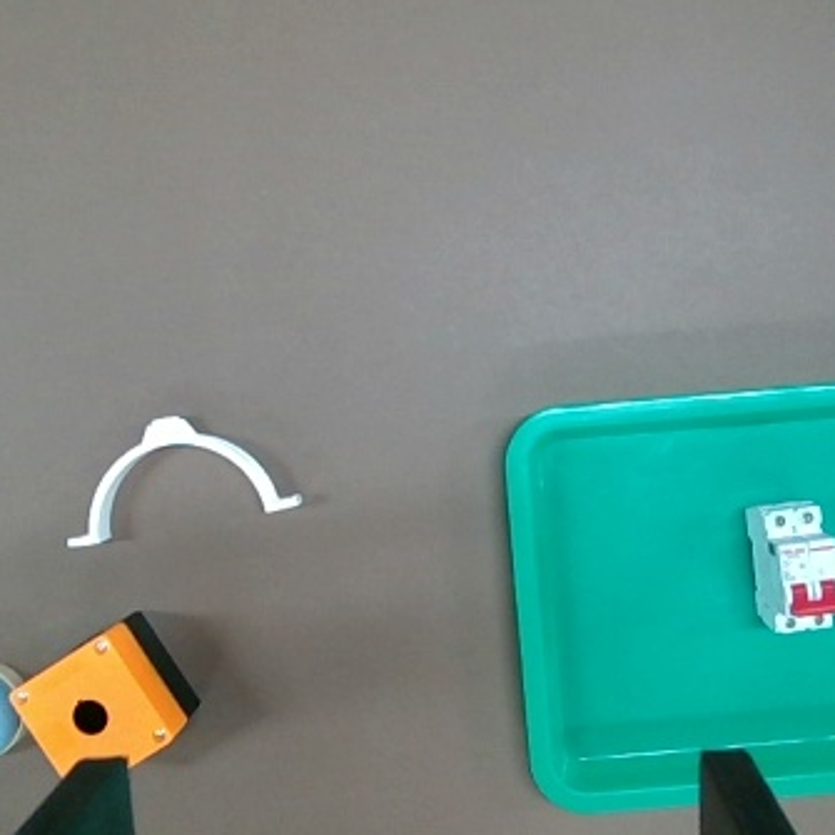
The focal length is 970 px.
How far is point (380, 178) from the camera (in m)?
0.624
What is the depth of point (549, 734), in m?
0.624
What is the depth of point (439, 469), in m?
0.634
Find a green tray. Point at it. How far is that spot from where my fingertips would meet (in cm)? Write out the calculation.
Where the fingertips would meet: at (416, 771), depth ≈ 16.4 cm
Green tray: at (654, 666), depth ≈ 64.1 cm
Ahead = object depth - fingertip depth = 64.1 - 16.4 = 47.7 cm
Right of the fingertips ≈ 12.7 cm
Down from the fingertips ≈ 10.4 cm
Total distance = sqrt(ahead^2 + right^2 + down^2) = sqrt(47.7^2 + 12.7^2 + 10.4^2) = 50.4 cm
